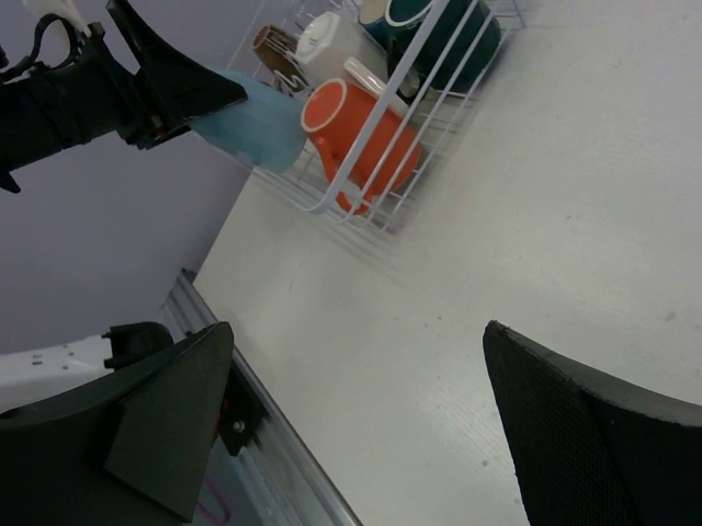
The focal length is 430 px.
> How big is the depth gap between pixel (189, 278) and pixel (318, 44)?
Roughly 34.5 centimetres farther from the camera.
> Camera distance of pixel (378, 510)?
About 36.0 centimetres.
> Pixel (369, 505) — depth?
The camera is 36.7 centimetres from pixel (369, 505).
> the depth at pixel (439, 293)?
39.1 centimetres, roughly.
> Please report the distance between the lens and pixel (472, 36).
Close to 39.6 centimetres.
